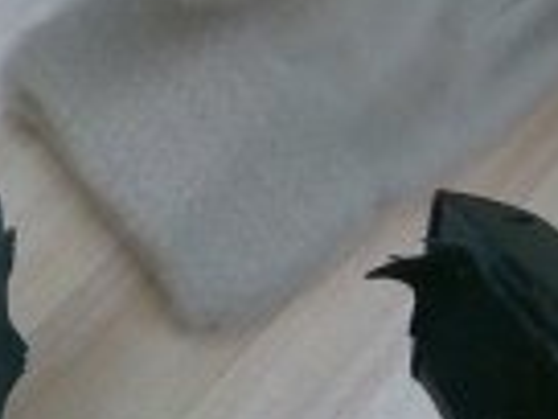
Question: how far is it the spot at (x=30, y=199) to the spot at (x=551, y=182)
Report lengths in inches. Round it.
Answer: 5 inches.

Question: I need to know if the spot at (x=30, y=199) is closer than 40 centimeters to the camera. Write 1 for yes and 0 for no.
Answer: 1

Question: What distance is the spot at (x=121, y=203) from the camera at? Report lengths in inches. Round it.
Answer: 7 inches.

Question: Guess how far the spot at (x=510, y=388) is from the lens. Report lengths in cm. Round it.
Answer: 9 centimeters.

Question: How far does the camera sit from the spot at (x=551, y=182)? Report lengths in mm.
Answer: 227 millimeters.

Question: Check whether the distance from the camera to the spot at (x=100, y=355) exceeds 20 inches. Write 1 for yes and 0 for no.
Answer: 0

